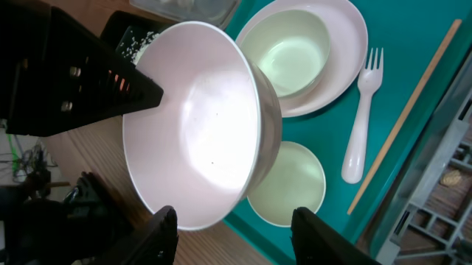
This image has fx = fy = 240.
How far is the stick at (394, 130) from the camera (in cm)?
25.8
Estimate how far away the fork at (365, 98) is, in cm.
28.2
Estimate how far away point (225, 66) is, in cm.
16.4
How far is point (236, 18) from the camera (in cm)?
39.3
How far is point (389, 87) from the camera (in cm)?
27.2
